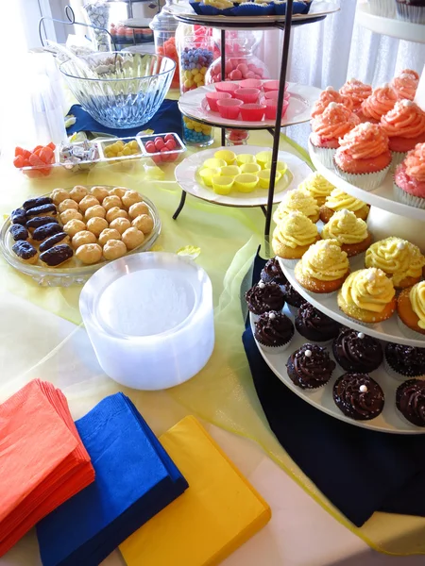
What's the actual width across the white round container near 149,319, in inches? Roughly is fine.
Maybe 7 inches.
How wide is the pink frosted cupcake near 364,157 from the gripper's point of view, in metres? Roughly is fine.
It measures about 0.07 metres.
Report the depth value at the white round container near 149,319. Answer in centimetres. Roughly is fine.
It's roughly 82 centimetres from the lens.
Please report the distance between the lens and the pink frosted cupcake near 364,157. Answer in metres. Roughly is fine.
The camera is 0.67 metres from the pink frosted cupcake near 364,157.
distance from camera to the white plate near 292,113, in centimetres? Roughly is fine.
The white plate near 292,113 sits about 107 centimetres away.
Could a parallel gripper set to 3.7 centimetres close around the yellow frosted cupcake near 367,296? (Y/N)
N
